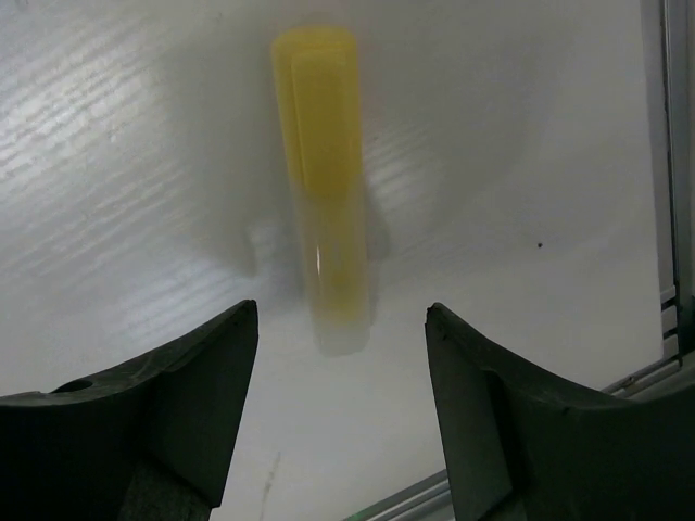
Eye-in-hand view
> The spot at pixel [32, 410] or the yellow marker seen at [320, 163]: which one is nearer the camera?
spot at pixel [32, 410]
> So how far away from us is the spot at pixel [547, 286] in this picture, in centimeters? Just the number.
19.5
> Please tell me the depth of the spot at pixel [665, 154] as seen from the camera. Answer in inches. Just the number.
6.8
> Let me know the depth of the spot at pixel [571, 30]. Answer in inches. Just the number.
5.4
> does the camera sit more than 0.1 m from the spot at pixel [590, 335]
yep
